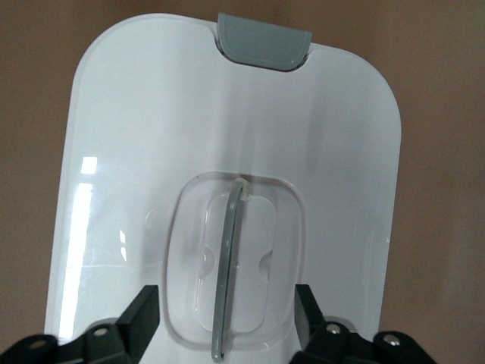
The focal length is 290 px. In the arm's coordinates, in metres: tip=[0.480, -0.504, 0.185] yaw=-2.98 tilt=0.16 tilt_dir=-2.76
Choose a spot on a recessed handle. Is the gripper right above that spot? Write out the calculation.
Recessed handle: at (231, 265)
Where the gripper would land: (221, 274)
Offset right in the image ~ 0.007 m
Offset up in the image ~ 0.005 m
Image right, in the arm's axes = (cos(yaw), sin(yaw)) = (cos(-2.98), sin(-2.98)) = (-0.987, -0.161)
Image up, in the arm's axes = (-sin(yaw), cos(yaw)) = (0.161, -0.987)
Move = offset right * image right + offset up * image up = 0.007 * (-0.987, -0.161) + 0.005 * (0.161, -0.987) = (-0.006, -0.006) m
Target = tip + move = (0.480, -0.504) + (-0.006, -0.006) = (0.474, -0.510) m
Distance to move = sqrt((-0.006)**2 + (-0.006)**2) = 0.008 m
Lined up (within 0.02 m)? 0.008 < 0.02, so yes
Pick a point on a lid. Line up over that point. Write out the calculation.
Lid: at (121, 128)
Where the gripper would land: (221, 274)
Offset right in the image ~ -0.060 m
Offset up in the image ~ 0.098 m
Image right, in the arm's axes = (cos(yaw), sin(yaw)) = (cos(-2.98), sin(-2.98)) = (-0.987, -0.161)
Image up, in the arm's axes = (-sin(yaw), cos(yaw)) = (0.161, -0.987)
Move = offset right * image right + offset up * image up = -0.060 * (-0.987, -0.161) + 0.098 * (0.161, -0.987) = (0.075, -0.087) m
Target = tip + move = (0.480, -0.504) + (0.075, -0.087) = (0.555, -0.591) m
Distance to move = sqrt(0.075**2 + (-0.087)**2) = 0.115 m
Lined up already (within 0.02 m)? 0.115 >= 0.02, so no
